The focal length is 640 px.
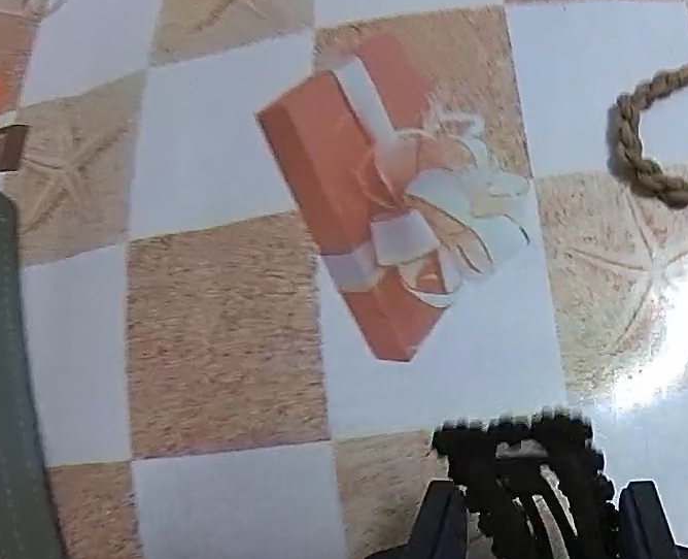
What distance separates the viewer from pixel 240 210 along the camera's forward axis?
192mm

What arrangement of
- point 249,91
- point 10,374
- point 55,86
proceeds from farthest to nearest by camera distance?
1. point 55,86
2. point 249,91
3. point 10,374

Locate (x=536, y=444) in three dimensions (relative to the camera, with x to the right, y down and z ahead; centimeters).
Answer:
(3.9, 3.4, 12.3)

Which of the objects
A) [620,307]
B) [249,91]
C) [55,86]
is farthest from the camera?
[55,86]

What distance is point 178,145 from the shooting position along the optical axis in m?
0.204

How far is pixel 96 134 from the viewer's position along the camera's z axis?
0.214 m

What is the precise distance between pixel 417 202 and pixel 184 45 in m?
0.109

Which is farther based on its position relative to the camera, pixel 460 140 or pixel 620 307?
pixel 460 140

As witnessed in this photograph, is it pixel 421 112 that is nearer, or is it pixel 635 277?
pixel 635 277

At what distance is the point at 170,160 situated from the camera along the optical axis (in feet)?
0.667

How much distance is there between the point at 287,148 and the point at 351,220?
0.033 m

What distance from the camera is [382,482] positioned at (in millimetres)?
161

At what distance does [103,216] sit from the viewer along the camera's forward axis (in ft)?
0.668

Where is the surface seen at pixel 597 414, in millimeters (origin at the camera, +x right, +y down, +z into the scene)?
(65, 35, 153)

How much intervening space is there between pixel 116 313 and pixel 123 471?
0.156ft

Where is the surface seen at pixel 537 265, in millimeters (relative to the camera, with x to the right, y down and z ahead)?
(52, -4, 168)

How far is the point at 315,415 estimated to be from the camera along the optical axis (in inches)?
6.69

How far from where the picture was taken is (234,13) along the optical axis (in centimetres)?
21.7

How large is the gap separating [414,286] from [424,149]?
1.65 inches

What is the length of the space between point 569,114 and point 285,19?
4.08 inches

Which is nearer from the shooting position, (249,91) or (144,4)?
(249,91)

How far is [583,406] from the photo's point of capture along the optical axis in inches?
6.09

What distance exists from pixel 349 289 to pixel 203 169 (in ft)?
0.212
